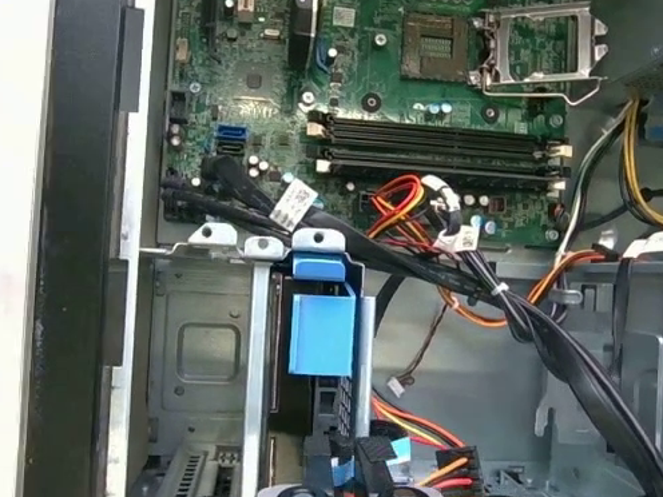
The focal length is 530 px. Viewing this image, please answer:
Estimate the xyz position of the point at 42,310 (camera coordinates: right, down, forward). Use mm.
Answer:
(-82, 18, 146)

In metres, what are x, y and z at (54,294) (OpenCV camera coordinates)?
(-0.079, 0.013, 0.146)

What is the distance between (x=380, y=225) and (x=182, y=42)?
0.160 meters

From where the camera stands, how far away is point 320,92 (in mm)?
320

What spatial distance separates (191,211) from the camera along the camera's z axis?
11.69 inches

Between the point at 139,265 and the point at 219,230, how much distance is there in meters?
0.027

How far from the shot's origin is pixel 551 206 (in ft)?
1.101

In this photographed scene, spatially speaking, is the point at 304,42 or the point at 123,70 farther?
the point at 304,42

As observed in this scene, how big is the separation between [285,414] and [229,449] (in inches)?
6.11

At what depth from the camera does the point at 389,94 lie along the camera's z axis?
12.84 inches

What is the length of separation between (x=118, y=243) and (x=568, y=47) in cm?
30.2

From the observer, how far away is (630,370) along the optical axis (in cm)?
27.0

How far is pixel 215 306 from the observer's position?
0.319m

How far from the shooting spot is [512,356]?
0.349 metres

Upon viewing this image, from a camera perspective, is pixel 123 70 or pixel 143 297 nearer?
pixel 123 70

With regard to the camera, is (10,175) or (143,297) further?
(10,175)

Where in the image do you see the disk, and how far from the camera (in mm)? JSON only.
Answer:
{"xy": [320, 334], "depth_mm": 173}

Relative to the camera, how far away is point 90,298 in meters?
0.148
